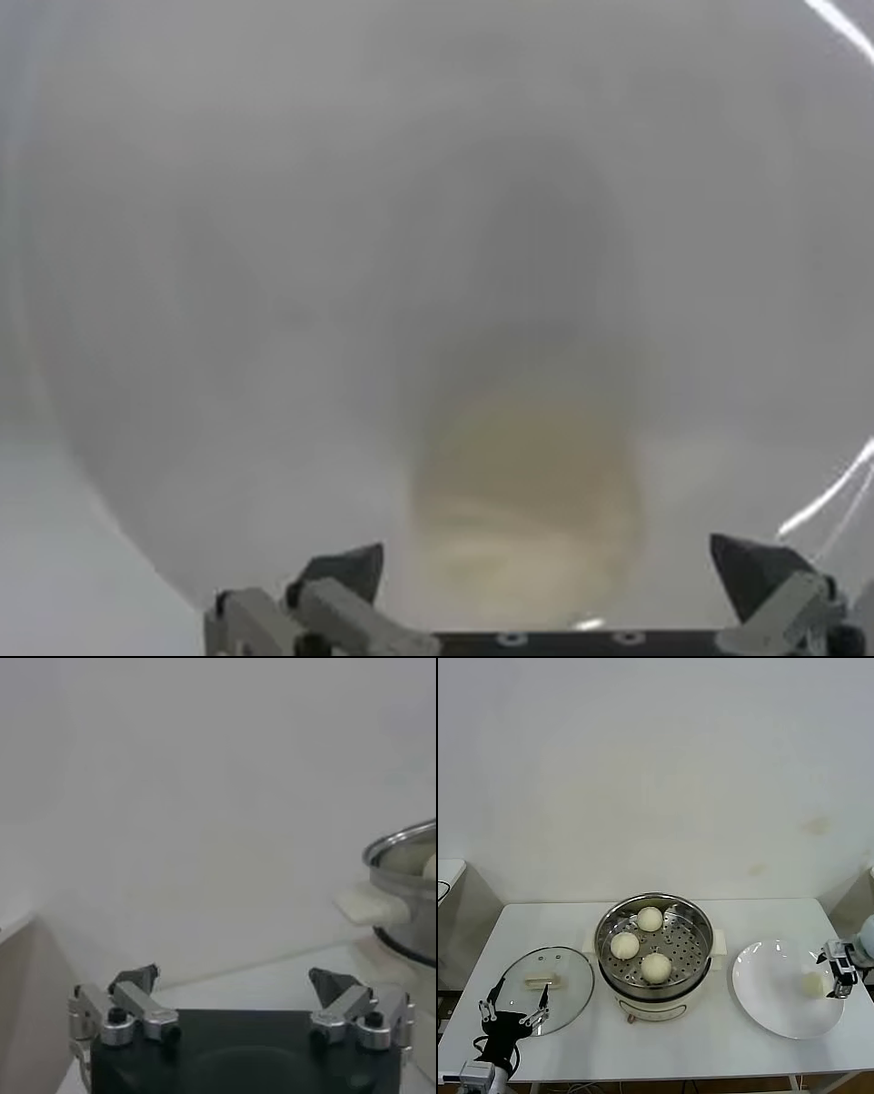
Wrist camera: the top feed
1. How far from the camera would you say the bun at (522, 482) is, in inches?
It's 11.2 inches away.
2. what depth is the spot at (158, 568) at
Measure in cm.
Around 25.9 centimeters.
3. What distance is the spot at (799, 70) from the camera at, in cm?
About 28.7 centimeters from the camera.
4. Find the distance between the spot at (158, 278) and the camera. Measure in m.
About 0.263 meters.
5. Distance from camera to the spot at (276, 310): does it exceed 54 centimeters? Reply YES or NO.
NO.
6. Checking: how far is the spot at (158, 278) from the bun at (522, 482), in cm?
Around 13.8 centimeters.
